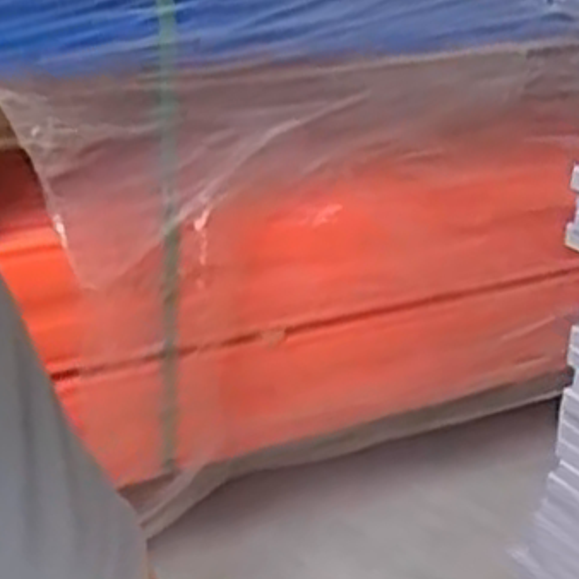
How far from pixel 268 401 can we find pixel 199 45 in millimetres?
373

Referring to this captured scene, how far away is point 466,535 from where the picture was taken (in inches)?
53.42

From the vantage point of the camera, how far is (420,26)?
3.900 feet

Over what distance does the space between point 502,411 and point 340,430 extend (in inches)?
8.21

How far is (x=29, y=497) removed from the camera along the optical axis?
0.971 ft

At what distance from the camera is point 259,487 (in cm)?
130.9

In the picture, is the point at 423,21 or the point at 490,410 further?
the point at 490,410

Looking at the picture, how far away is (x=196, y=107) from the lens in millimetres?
1074

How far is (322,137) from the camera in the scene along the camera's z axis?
3.840 ft

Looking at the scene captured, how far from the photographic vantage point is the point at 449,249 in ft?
4.332

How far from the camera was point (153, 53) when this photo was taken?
1046mm

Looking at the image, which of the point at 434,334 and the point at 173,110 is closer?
the point at 173,110

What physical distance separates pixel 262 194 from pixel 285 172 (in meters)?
0.030

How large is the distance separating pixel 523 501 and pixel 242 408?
0.371m

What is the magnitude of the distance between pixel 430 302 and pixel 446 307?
0.023m

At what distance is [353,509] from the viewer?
4.354 feet

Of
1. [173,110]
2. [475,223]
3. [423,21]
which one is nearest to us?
[173,110]

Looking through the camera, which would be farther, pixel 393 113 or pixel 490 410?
pixel 490 410

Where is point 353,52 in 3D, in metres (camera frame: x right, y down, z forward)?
(0.061, -0.223, 1.148)

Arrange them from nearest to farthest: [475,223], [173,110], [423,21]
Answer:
[173,110] → [423,21] → [475,223]

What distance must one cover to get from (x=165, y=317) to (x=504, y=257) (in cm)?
43.5

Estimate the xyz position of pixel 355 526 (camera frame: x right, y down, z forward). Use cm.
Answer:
(7.2, 26.1, 132.1)

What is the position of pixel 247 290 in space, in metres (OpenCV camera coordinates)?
(-0.041, 0.001, 1.182)
